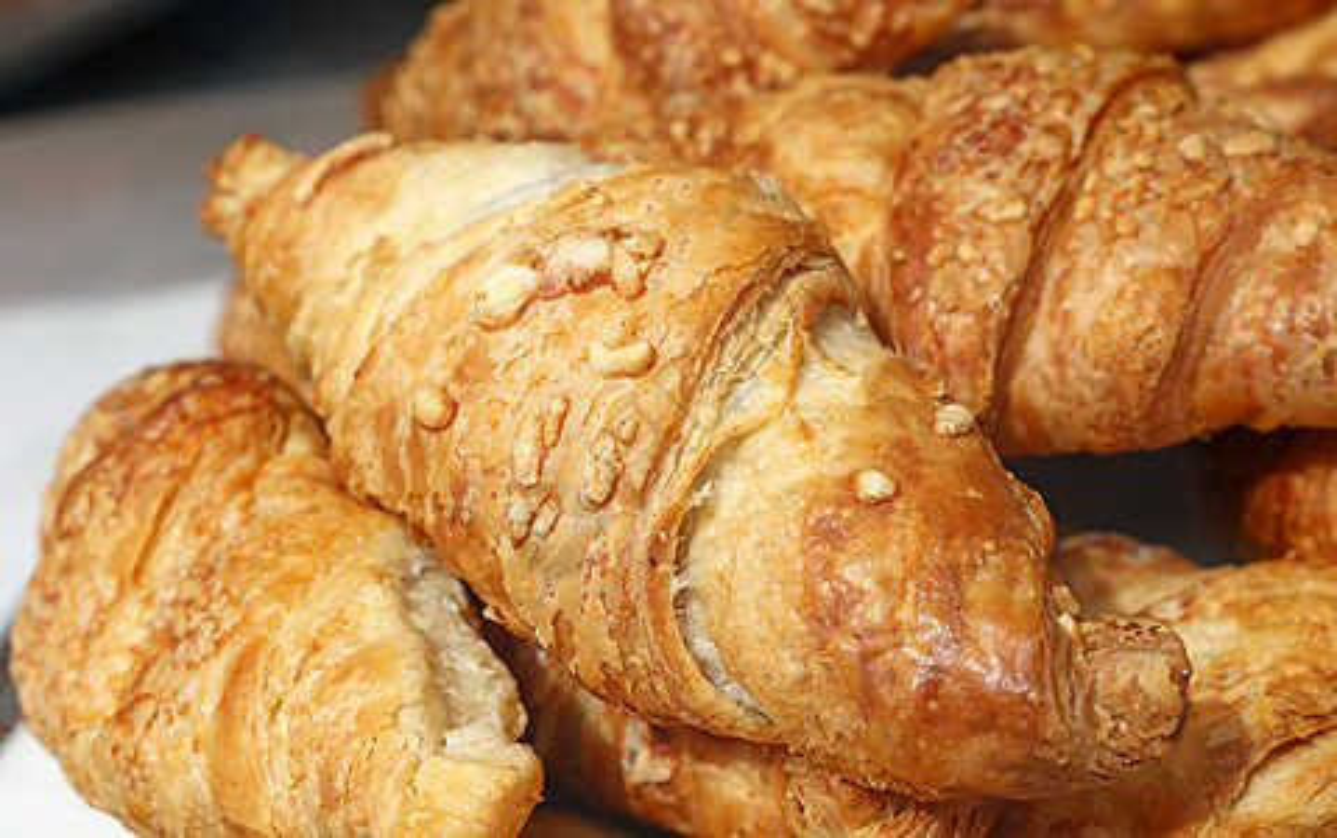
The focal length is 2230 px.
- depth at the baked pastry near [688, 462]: 260 mm
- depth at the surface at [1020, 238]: 296 mm
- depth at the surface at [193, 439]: 316 mm
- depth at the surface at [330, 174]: 313 mm
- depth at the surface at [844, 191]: 319 mm
